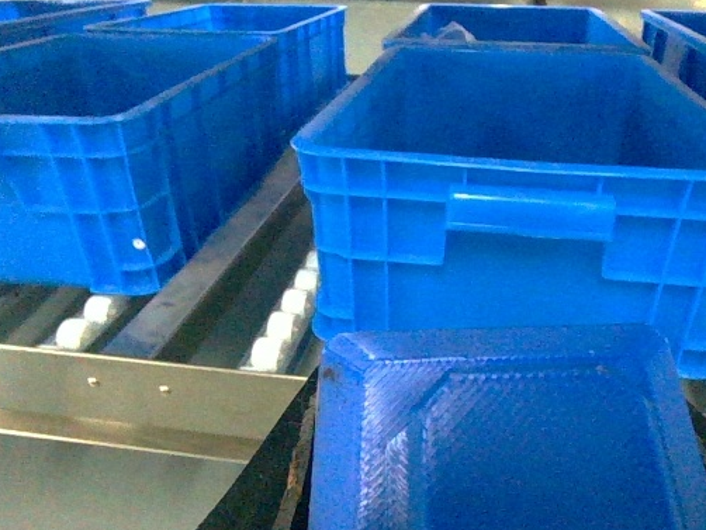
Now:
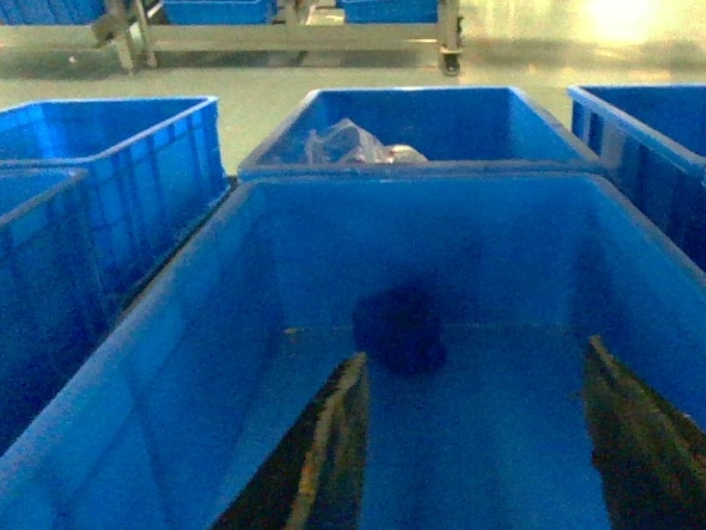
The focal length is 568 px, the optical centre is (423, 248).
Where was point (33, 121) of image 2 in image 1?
[204, 19]
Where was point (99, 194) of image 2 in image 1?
[278, 60]
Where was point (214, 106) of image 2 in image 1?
[343, 13]
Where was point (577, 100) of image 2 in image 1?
[647, 21]
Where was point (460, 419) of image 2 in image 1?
hidden
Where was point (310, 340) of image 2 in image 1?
hidden
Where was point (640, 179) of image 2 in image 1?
[688, 75]
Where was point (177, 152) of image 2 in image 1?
[320, 44]
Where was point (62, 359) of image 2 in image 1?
[260, 160]
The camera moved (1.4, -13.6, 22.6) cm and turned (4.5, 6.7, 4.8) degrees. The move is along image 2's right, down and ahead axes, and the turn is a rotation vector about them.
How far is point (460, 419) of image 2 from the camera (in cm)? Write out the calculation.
In image 1: hidden, so can't triangulate
Depth by eye ≈ 46.0 cm
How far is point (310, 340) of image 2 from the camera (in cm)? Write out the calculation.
In image 1: hidden, so can't triangulate
Depth by eye ≈ 55.5 cm
